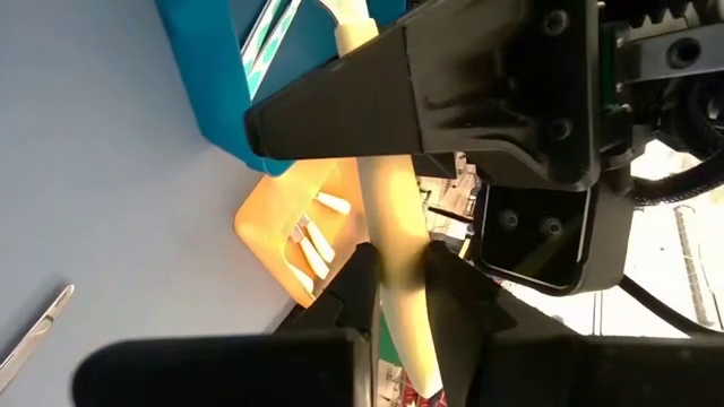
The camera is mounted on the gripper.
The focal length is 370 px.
- the depth at pixel (345, 43), in cm? Just the number.
= 10
- What's the distance to pixel (267, 201) from the camera position, in cm? Just the number.
= 35
- How much distance lies between pixel (345, 43) and pixel (434, 133), point to point, in cm? Just the number.
= 4
- how far between pixel (149, 112) and pixel (324, 230)
Use cm. Just the number.
= 32
